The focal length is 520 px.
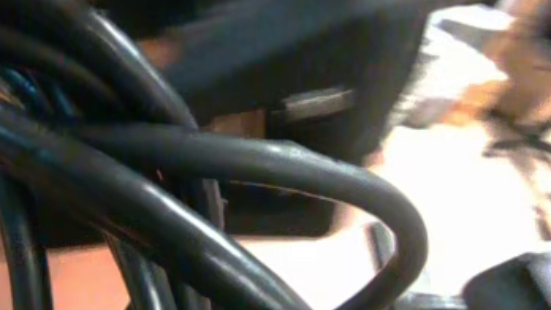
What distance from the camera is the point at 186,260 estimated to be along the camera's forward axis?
6.8 centimetres

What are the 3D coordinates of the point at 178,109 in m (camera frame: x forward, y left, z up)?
(0.076, 0.015, 0.007)

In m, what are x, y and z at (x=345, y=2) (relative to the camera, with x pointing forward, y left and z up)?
(0.088, -0.011, 0.025)

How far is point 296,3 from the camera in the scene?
90 millimetres

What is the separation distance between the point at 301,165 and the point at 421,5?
0.118 feet

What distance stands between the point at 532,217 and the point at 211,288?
248.2cm

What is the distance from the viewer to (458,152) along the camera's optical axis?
2476 millimetres

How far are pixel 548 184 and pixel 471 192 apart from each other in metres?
0.487

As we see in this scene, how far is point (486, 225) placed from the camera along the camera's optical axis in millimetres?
2149

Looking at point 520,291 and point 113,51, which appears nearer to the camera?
point 113,51

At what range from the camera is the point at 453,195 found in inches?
87.46

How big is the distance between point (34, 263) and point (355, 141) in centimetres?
6.4

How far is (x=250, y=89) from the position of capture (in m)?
0.090

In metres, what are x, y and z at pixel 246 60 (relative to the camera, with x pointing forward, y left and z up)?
(0.087, 0.005, 0.016)

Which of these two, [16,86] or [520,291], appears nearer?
[16,86]

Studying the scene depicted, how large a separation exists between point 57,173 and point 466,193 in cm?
234.1

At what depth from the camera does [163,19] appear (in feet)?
0.567

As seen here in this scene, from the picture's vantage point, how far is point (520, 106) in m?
2.738

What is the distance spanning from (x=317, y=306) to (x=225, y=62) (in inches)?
18.15

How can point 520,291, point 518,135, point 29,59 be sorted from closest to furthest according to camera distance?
point 29,59 → point 520,291 → point 518,135

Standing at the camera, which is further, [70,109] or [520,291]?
[520,291]

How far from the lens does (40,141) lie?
6.5 centimetres

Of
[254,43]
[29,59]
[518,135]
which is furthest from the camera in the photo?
[518,135]
